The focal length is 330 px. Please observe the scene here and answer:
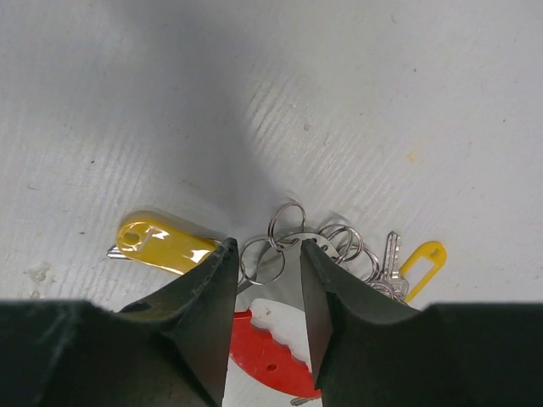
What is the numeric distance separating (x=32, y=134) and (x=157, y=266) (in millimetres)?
73

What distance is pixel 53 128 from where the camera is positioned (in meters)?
0.118

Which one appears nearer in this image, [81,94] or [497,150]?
[81,94]

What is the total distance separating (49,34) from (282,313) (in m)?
0.167

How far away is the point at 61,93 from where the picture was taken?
0.114 meters

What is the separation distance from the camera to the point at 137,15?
0.359 feet

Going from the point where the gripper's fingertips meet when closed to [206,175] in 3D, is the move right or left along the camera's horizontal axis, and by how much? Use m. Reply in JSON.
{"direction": "left", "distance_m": 0.027}

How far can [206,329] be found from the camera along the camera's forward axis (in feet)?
0.243

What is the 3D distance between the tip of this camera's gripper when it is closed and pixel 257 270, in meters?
0.030

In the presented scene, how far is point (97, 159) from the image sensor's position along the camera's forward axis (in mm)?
127

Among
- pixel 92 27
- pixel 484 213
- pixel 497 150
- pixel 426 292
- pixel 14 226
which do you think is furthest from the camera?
pixel 426 292

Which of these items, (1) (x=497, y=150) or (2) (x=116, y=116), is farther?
(1) (x=497, y=150)

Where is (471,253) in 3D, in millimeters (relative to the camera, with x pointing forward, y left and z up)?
(215, -130, -31)

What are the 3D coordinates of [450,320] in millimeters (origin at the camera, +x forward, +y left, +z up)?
(33, -18, -12)

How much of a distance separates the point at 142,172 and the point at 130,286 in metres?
0.060

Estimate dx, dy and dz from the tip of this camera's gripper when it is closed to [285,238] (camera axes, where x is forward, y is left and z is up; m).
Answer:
(0.019, -0.008, 0.001)

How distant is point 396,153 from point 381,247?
57 mm

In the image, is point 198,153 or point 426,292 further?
point 426,292

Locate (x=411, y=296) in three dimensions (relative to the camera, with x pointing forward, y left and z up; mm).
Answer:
(218, -92, -60)

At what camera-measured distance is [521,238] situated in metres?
0.222

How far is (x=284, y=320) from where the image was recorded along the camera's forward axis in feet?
0.650

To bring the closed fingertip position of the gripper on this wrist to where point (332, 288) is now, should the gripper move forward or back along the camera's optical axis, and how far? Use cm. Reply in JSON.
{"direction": "back", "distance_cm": 6.2}

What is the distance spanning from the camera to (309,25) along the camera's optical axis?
0.125m

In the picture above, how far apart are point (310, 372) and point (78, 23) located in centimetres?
22.8

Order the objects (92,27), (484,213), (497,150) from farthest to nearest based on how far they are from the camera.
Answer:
(484,213) > (497,150) > (92,27)

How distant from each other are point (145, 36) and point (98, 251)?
0.300 ft

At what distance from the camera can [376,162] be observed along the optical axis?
162mm
